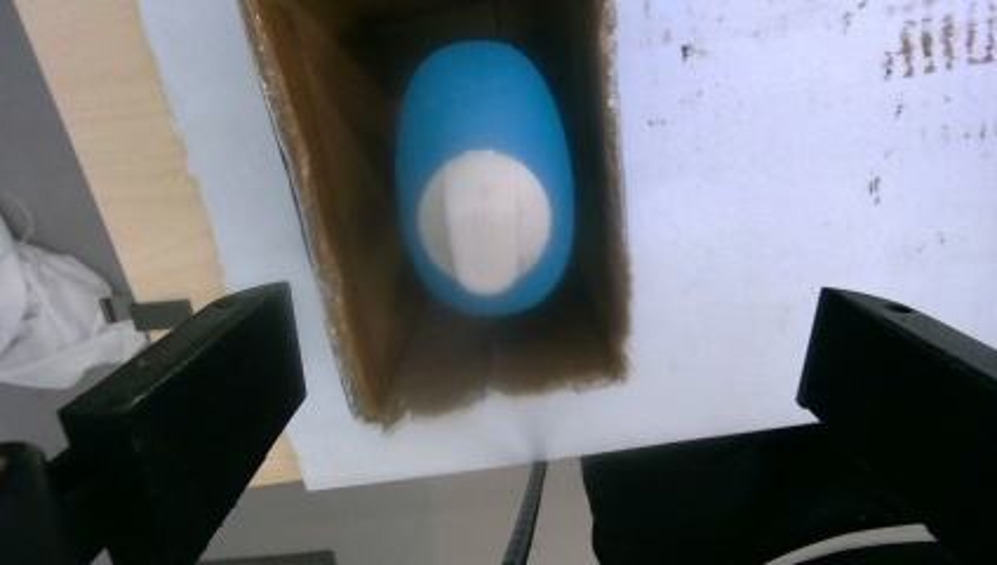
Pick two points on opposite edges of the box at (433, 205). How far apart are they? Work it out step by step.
True size ≈ 9.9 cm
Endpoints: (300, 214), (622, 194)
Size in the image = √((622 - 300)² + (214 - 194)²) = 323 px
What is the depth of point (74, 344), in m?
1.052
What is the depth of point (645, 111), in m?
0.300
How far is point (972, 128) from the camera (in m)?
0.301
